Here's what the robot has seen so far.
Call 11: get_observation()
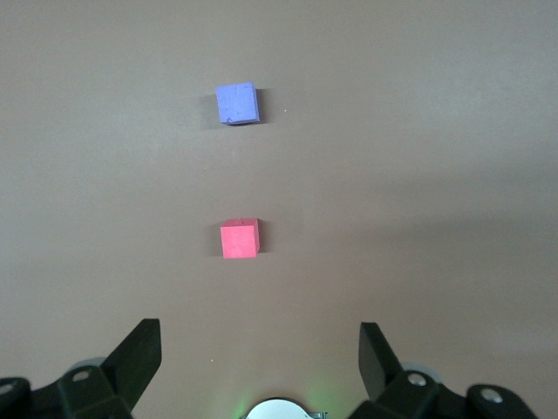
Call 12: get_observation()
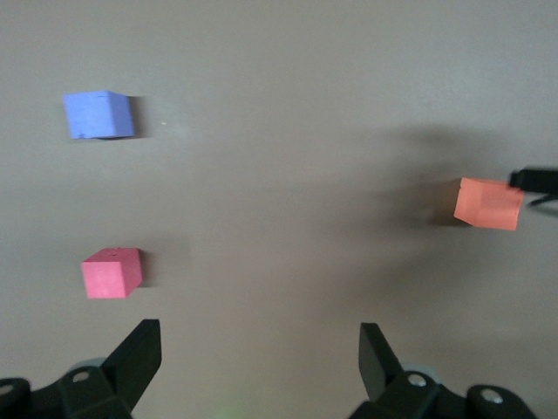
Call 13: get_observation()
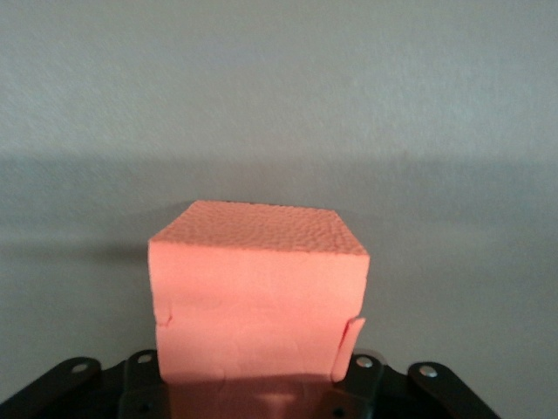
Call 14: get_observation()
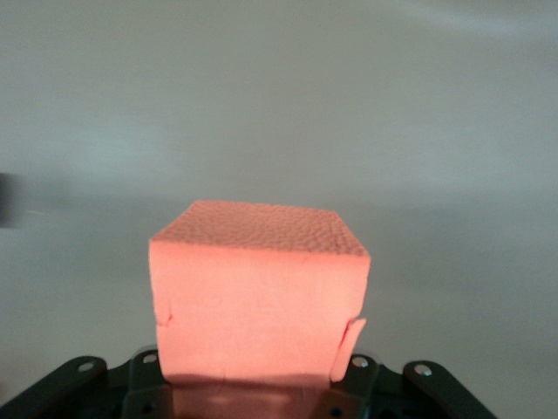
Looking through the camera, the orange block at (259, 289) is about 10 cm away.
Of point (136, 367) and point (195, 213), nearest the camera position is point (136, 367).
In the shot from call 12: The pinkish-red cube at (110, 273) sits 50 cm from the camera.
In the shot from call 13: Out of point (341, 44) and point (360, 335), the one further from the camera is point (360, 335).
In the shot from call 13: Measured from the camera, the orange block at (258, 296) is 10 cm away.
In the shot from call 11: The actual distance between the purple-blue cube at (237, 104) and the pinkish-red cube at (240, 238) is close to 23 cm.
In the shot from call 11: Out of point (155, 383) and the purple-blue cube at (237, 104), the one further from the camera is point (155, 383).
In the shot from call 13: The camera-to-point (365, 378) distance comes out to 11 cm.
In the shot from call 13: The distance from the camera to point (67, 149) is 14 cm.
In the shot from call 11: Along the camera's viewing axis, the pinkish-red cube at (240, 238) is 60 cm out.
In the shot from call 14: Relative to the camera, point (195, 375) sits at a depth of 11 cm.
